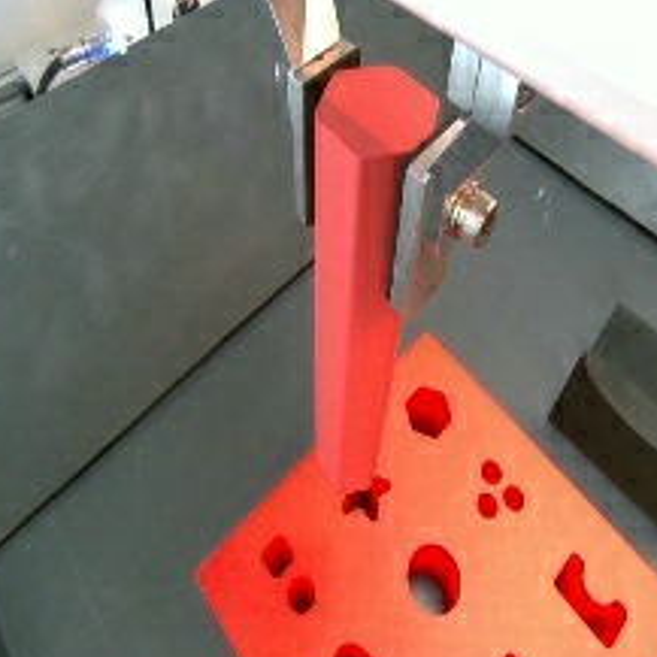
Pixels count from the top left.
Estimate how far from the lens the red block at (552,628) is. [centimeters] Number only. 29.7
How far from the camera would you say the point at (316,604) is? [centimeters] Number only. 30.8
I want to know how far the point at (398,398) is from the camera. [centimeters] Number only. 37.7
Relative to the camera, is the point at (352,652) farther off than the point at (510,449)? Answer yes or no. No
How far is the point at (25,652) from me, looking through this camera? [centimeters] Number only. 34.3
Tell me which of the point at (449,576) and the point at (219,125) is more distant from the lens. point at (219,125)
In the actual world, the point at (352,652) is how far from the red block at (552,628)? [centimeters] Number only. 12.9
